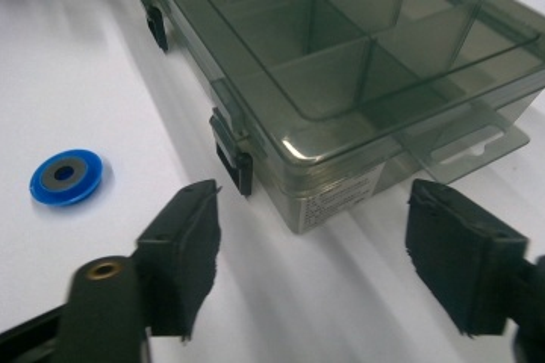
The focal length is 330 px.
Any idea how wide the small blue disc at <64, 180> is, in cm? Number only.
2.9

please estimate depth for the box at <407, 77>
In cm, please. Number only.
12.1

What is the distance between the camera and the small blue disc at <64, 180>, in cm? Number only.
13.5

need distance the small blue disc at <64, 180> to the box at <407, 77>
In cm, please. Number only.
14.3

